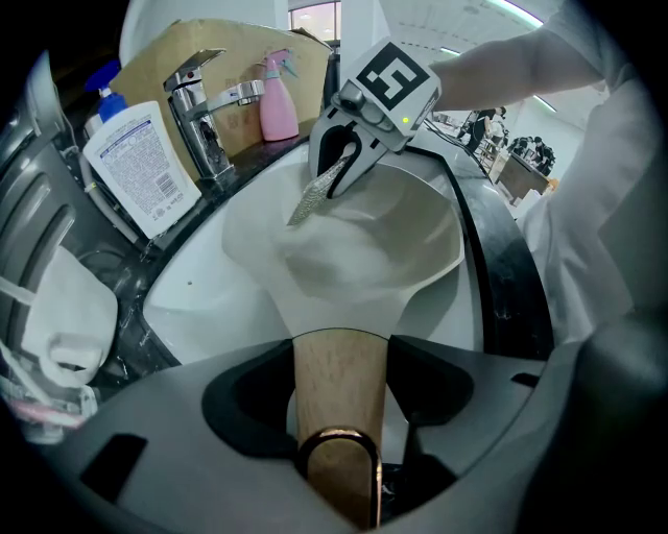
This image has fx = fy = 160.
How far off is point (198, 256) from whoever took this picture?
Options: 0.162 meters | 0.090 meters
0.162 meters
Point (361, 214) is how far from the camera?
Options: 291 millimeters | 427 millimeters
291 millimeters
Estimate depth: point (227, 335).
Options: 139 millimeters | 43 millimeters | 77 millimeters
139 millimeters
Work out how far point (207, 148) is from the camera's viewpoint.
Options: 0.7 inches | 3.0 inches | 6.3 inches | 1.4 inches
6.3 inches
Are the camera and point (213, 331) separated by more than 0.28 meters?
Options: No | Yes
No
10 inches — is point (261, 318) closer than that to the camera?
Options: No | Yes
Yes
